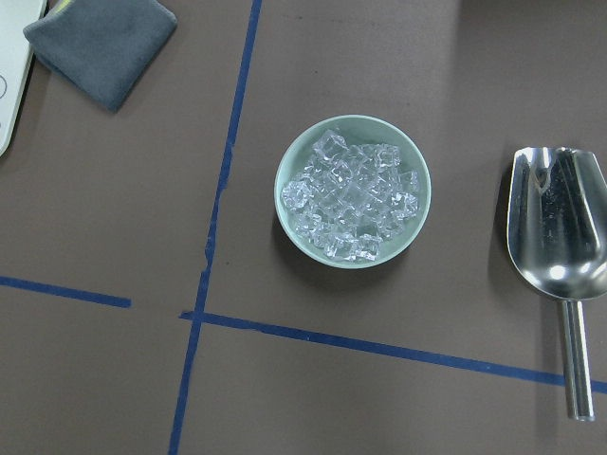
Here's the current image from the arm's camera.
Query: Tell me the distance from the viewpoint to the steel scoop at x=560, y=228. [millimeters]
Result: about 393 millimeters
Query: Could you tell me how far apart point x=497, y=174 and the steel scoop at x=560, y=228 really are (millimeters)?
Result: about 74 millimeters
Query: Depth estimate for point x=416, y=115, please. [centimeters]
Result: about 43.9 centimeters
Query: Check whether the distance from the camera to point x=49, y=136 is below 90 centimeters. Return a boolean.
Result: true
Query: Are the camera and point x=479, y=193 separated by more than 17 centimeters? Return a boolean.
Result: true
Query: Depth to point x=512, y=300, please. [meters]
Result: about 0.412 meters
